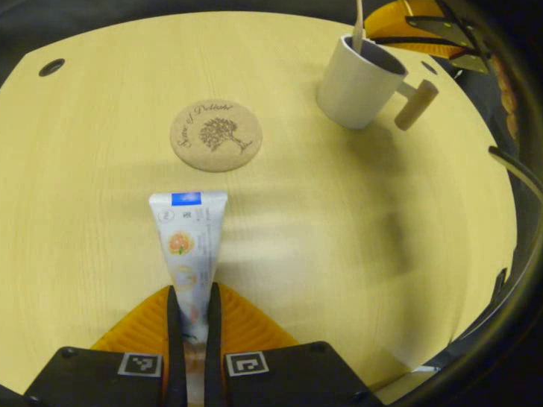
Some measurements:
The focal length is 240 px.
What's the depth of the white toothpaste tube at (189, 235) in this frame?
~10.5 cm

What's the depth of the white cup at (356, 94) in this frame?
~20.6 cm

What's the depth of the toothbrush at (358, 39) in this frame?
~17.9 cm

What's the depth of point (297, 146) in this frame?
~22.5 cm

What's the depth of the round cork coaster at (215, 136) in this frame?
~20.4 cm

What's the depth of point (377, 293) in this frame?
~19.0 cm

